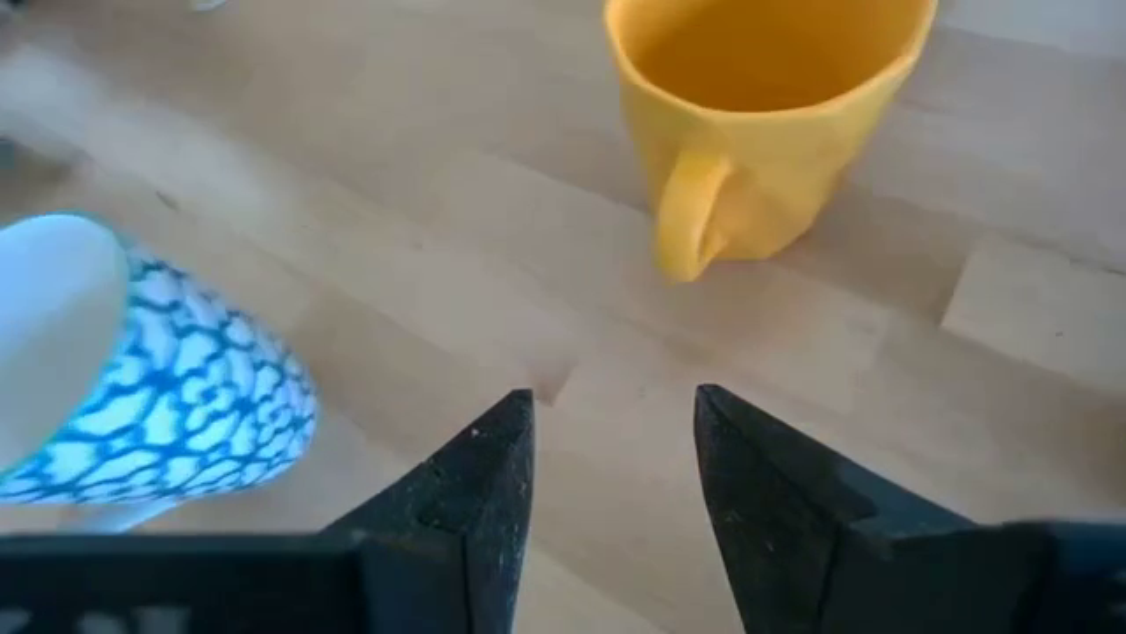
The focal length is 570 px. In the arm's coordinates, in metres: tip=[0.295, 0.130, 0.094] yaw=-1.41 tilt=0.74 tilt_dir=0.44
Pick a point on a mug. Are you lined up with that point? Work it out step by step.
Mug: at (159, 398)
Where the gripper would land if it went straight down: (663, 469)
Gap right in the image ≈ -0.132 m
Gap up in the image ≈ 0.013 m
Image right, in the arm's axes = (cos(yaw), sin(yaw)) = (cos(-1.41), sin(-1.41)) = (0.160, -0.987)
Image up, in the arm's axes = (-sin(yaw), cos(yaw)) = (0.987, 0.160)
Move = gap right × image right + gap up × image up = -0.132 × (0.160, -0.987) + 0.013 × (0.987, 0.160) = (-0.008, 0.132) m
Goal = tip + move = (0.295, 0.130) + (-0.008, 0.132) = (0.287, 0.262) m
Length of the move = √((-0.008)² + 0.132²) = 0.132 m
Lined up (within 0.02 m)? 0.132 ≥ 0.02, so no
